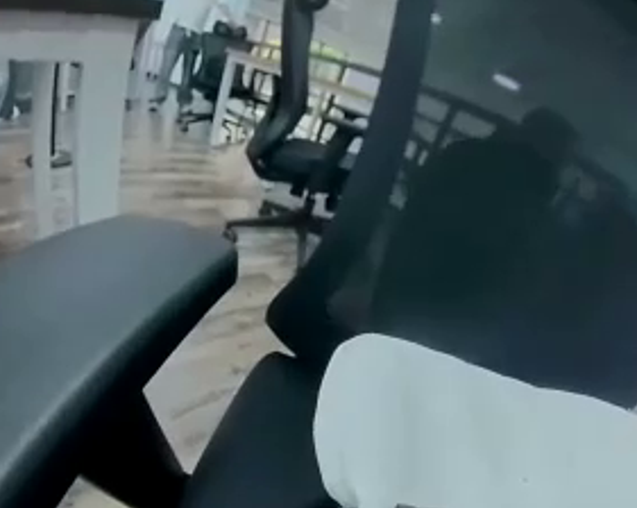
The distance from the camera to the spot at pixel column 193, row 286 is 147 mm.
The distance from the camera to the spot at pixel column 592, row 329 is 298 mm.
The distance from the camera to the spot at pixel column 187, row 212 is 1622 mm.
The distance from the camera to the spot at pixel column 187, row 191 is 1836 mm.
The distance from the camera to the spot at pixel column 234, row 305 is 1126 mm.
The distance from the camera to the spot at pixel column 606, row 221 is 285 mm.
